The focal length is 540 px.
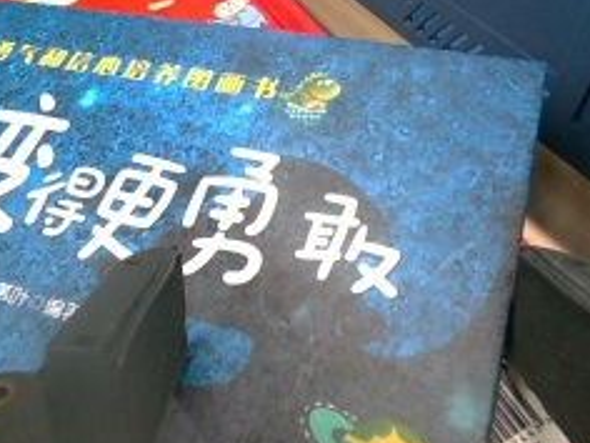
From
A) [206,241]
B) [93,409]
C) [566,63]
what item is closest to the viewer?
[93,409]

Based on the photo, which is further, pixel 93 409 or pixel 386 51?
pixel 386 51

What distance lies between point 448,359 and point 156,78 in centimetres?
10.5

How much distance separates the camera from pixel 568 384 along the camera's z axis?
0.08m

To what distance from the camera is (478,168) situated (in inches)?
4.36

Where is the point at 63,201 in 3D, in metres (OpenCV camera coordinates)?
(-0.051, -0.004, 0.121)

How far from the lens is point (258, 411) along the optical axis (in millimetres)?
86

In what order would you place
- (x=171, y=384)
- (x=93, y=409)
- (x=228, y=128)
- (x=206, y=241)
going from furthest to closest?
(x=228, y=128), (x=206, y=241), (x=171, y=384), (x=93, y=409)

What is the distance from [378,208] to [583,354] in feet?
0.15

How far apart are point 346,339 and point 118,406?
41 mm

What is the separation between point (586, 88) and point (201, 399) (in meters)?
0.13

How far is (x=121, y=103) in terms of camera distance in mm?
142

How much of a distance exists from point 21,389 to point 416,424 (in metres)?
0.06

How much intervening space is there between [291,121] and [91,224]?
0.164 feet

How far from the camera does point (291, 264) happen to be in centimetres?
10.1

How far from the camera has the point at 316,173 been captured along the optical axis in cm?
11.5

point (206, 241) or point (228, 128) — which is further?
point (228, 128)

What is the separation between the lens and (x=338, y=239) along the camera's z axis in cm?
10.3

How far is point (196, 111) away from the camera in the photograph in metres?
0.14

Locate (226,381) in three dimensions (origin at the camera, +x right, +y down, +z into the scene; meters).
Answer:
(-0.012, 0.027, 0.090)

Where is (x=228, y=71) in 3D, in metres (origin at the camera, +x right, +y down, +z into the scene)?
(-0.017, -0.039, 0.144)

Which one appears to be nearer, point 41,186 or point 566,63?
point 41,186

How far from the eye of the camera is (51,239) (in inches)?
4.47
